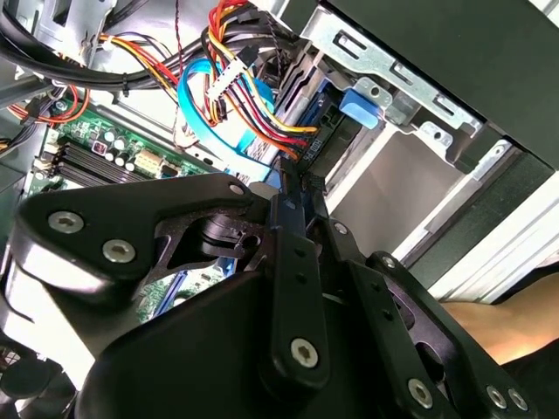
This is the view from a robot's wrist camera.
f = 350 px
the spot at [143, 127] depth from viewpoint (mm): 303
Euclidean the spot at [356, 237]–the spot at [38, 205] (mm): 221
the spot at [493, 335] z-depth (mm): 402
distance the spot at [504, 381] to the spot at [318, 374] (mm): 56
